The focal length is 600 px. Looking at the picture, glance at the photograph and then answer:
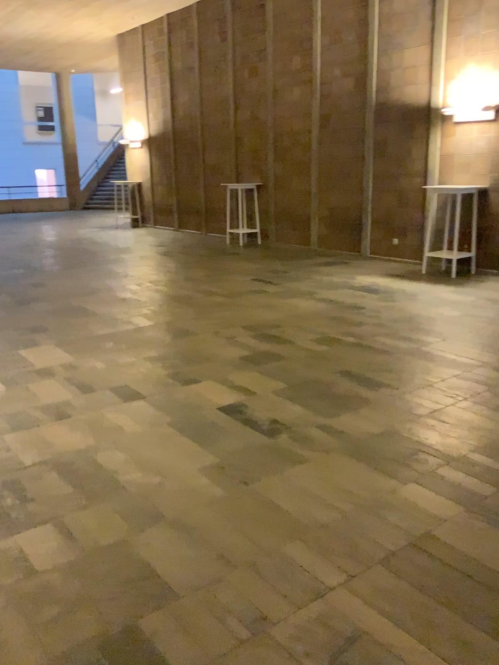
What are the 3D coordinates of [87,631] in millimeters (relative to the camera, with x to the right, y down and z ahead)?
(-535, 988, 2011)

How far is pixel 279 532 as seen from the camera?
99.6 inches

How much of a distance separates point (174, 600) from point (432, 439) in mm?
1797

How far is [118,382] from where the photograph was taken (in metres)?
4.23

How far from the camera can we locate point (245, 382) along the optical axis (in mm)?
4205

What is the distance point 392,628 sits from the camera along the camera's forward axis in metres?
2.01

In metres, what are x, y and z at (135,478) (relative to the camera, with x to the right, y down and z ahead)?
(-0.56, 0.72, 2.97)

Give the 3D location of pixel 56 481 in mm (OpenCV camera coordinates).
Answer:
(-941, 728, 2954)

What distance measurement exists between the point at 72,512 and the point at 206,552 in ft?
2.21

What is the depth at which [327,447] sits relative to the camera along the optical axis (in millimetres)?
3273

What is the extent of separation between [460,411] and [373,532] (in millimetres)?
1475

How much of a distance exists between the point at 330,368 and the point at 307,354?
1.13 ft

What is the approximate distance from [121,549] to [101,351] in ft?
8.61

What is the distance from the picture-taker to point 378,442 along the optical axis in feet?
10.9

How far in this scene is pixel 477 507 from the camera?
2.69 metres

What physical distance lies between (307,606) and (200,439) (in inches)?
55.5

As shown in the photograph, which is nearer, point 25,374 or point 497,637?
point 497,637

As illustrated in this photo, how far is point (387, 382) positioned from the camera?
13.7 ft

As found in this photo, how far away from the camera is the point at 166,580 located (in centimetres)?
225
